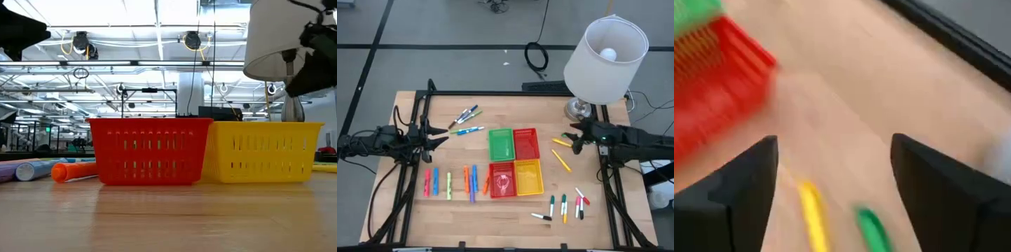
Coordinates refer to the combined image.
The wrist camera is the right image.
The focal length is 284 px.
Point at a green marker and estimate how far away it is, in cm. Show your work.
Pixel: (873, 230)
Opposite edges: (862, 235), (883, 226)
Size in pixels = sqrt((883 - 862)^2 + (235 - 226)^2) = 23 px
Actual size ≈ 1.8 cm
Depth = focal length * actual size / size in pixels = 284 * 1.8 / 23 = 22.2 cm
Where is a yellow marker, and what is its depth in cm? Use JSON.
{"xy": [812, 213], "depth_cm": 23.2}
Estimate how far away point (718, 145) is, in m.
0.276
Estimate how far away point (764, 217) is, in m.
0.086
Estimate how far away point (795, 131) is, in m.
0.285
